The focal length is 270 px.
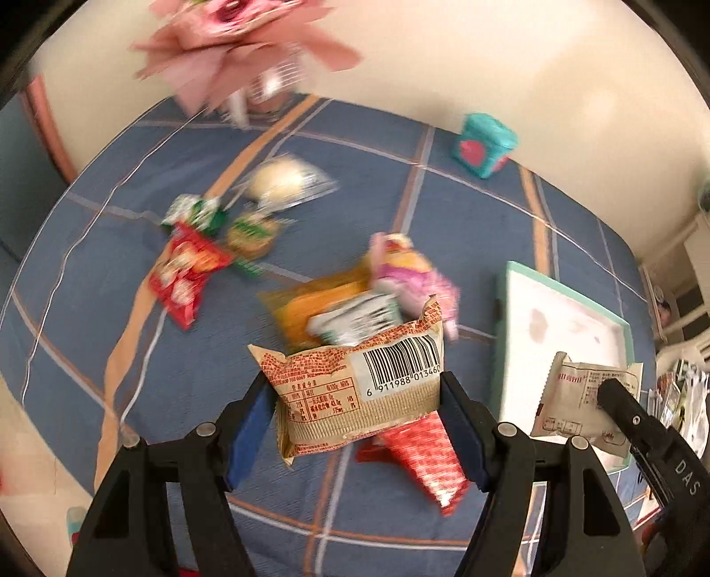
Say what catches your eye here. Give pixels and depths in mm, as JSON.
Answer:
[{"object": "beige snack packet", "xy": [355, 391], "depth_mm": 108}, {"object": "red foil packet", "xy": [422, 462], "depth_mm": 172}, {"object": "pink packet", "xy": [408, 271], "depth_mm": 210}, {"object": "orange packet", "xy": [306, 302], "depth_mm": 201}]

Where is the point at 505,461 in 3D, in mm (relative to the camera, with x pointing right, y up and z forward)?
(45, -47, 62)

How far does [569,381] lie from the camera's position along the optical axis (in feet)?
0.463

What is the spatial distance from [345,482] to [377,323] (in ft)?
0.435

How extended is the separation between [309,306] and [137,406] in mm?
190

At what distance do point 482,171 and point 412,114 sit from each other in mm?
180

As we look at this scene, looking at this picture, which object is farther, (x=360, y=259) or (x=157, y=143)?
(x=157, y=143)

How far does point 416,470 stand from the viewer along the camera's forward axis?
169mm

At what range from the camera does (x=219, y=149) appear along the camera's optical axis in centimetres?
31.9

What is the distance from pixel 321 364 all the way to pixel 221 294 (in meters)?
0.171

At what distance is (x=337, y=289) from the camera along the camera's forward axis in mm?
208

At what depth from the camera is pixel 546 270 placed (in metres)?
0.310

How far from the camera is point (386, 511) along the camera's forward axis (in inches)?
6.99

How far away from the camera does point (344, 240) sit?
0.912ft

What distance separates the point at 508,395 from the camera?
0.232 m

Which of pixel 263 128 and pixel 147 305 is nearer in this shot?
pixel 147 305

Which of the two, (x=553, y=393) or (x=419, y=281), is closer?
(x=553, y=393)

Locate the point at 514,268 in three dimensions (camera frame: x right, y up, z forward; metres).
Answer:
(0.182, 0.040, 0.269)
